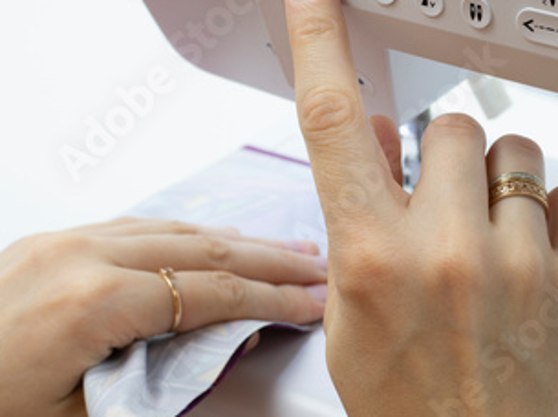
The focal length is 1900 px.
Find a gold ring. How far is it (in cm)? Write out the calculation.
Position in the image: (174, 297)
Edge pixels: (167, 267), (176, 331)
Apparent size = sqrt((176 - 167)**2 + (331 - 267)**2) = 65 px
Real size ~ 1.9 cm
Distance from the camera = focal length * real size / apparent size = 1900 * 1.9 / 65 = 55.5 cm
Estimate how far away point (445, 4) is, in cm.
48.6
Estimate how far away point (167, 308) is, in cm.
55.1
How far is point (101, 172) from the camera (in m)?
0.710
